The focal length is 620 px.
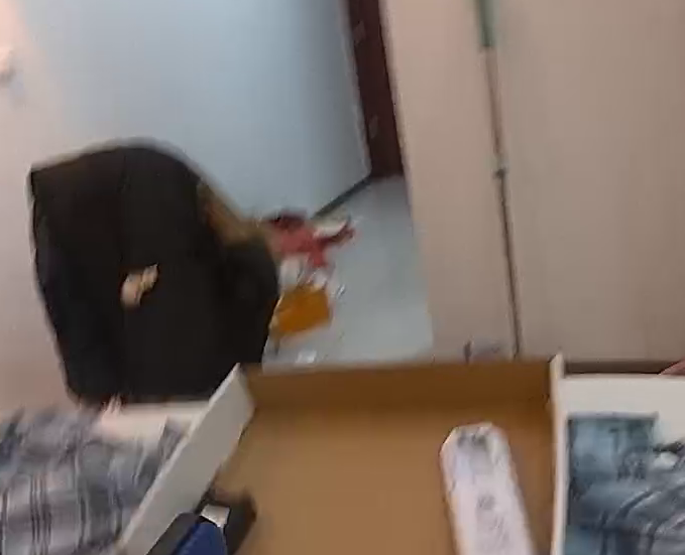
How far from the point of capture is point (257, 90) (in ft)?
10.84

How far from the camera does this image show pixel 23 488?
44.4cm

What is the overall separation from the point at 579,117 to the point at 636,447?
1.26 meters

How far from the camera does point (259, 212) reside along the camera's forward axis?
10.866ft

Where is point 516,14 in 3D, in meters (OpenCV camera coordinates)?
(0.397, -0.663, 1.398)

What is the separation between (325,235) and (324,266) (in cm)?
45.1

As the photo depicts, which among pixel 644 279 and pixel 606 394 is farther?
pixel 644 279

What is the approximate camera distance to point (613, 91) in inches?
53.74

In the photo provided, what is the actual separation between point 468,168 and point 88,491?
1351mm

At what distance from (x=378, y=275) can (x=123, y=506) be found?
2471 mm

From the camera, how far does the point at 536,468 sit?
351 mm

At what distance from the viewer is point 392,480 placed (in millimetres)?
376

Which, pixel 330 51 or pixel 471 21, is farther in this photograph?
pixel 330 51

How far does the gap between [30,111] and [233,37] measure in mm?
1409

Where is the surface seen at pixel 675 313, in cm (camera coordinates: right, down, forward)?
(88.6, 8.6, 148.9)

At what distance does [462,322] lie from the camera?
176.9cm

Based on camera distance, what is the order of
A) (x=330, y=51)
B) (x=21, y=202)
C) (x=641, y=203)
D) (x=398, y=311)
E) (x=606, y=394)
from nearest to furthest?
1. (x=606, y=394)
2. (x=641, y=203)
3. (x=21, y=202)
4. (x=398, y=311)
5. (x=330, y=51)

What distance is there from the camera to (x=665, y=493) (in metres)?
0.29

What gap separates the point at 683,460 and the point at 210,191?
135.9 centimetres

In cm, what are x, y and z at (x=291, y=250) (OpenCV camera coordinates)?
(-22.9, -12.1, 273.8)

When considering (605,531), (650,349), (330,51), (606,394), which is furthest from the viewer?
(330,51)

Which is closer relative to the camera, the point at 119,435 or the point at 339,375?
the point at 339,375

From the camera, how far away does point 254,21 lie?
127.89 inches
